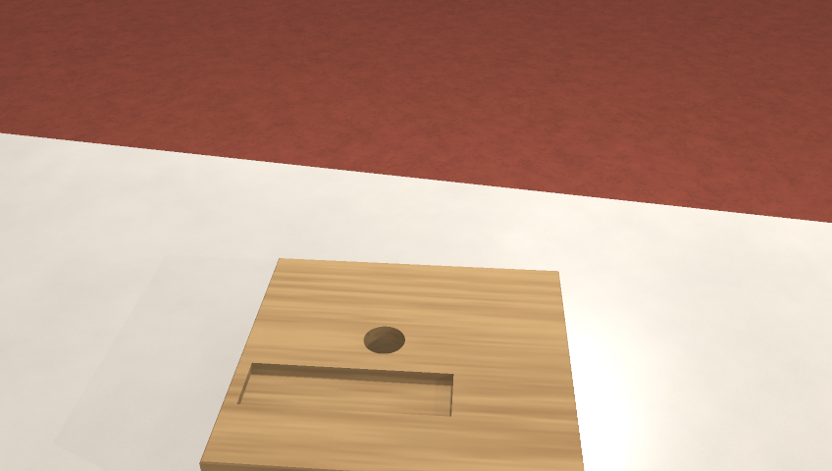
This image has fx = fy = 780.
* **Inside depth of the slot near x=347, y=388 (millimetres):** 3 mm
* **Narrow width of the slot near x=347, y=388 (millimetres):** 22 mm
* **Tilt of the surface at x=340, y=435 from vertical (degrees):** 90°
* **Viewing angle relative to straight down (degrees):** 57°
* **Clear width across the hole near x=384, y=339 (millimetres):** 16 mm
